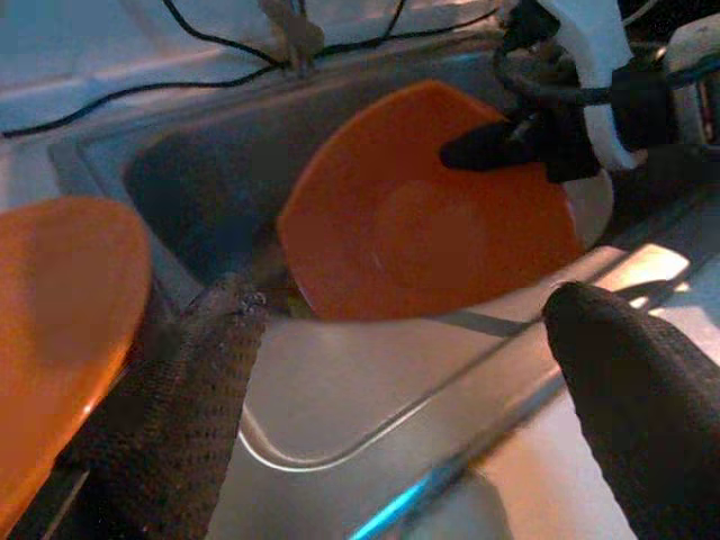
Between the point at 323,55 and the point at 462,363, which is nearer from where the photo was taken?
the point at 462,363

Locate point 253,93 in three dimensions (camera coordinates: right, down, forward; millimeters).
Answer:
(-108, -175, 450)

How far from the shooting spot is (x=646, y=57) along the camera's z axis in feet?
0.718

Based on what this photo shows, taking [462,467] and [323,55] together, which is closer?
[462,467]

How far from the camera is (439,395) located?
136 millimetres

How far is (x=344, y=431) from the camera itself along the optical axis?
13.0 cm

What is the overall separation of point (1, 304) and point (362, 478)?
0.168m

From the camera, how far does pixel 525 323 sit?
155 mm

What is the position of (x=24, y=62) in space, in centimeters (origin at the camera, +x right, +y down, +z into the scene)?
(-29.2, -18.1, 39.3)

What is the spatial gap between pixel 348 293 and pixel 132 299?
0.195 m

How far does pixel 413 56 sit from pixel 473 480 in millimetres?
524

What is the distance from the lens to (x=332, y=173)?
0.331m

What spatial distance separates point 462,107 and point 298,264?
15.8 cm

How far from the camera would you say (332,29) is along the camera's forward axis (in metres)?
0.545

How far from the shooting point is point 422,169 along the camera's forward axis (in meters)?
0.333

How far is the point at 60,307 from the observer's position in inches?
7.07

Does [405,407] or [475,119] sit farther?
[475,119]

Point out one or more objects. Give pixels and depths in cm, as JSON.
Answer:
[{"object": "tilted plate", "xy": [415, 214], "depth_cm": 34.7}]
